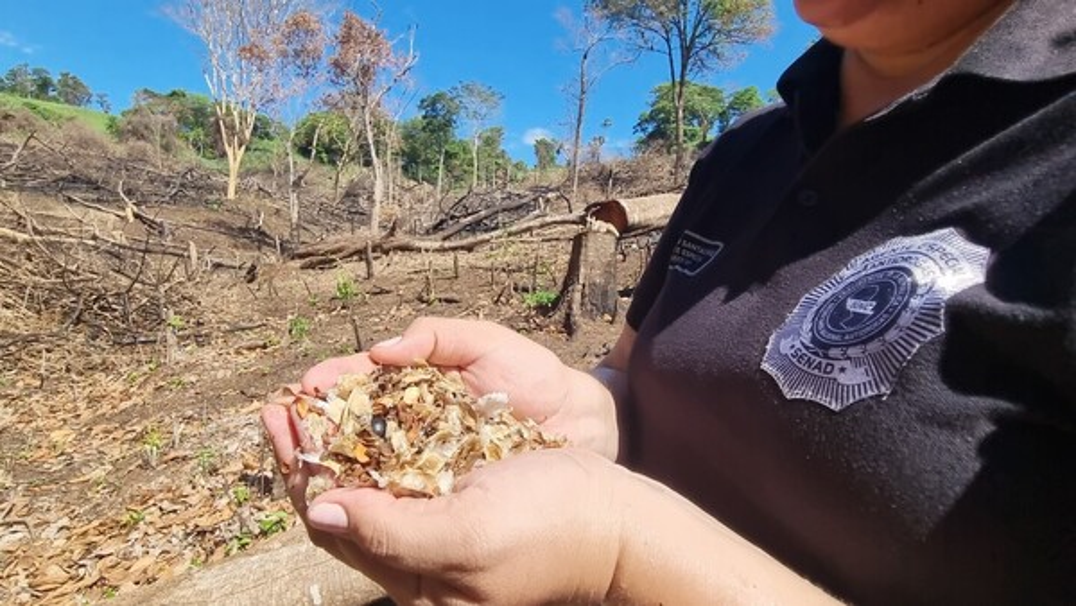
**Could you tell me how long the embroidered badge patch at <872, 318> is in the real world? In centimetres, please. Leave out the unit.**
9.0

**How far away does the embroidered badge patch at <872, 318> sit from the point where this was shot? In centimetres, please. Leave out the unit.**
32.2

